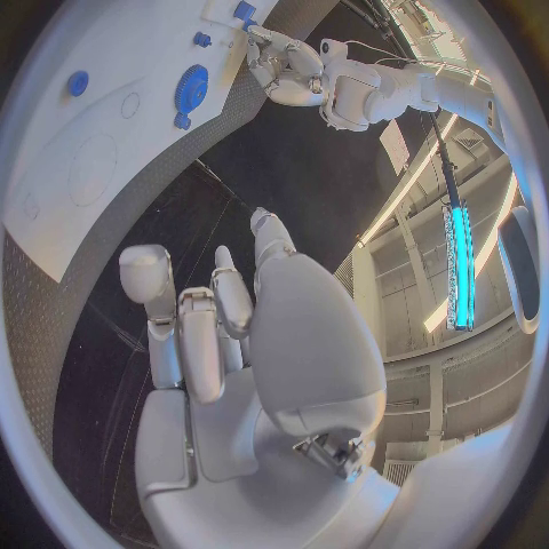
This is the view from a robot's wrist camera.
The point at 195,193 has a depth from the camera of seventy-three centimetres.
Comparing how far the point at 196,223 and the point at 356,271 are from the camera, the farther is the point at 356,271.
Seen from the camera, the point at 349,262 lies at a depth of two hundred one centimetres.
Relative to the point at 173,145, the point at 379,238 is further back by two hundred thirty-three centimetres.
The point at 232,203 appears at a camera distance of eighty-eight centimetres.
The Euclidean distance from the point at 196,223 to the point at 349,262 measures one hundred ninety-eight centimetres.
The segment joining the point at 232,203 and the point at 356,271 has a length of one hundred ninety-six centimetres.
